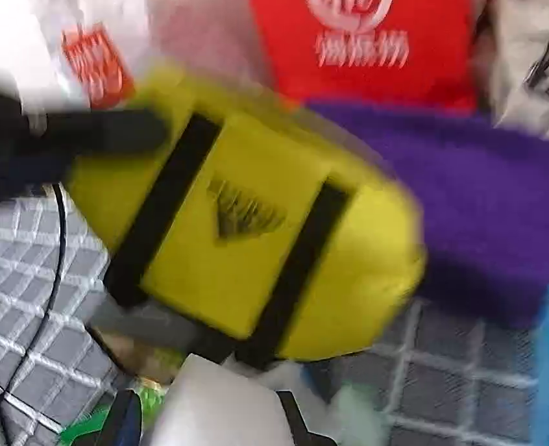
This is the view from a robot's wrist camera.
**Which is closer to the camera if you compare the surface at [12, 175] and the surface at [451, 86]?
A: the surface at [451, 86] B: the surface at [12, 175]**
B

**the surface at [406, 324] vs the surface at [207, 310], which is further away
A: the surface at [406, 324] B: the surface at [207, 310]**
A

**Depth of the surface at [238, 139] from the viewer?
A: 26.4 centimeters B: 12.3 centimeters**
B

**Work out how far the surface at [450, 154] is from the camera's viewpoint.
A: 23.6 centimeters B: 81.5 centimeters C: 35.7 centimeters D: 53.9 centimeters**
C

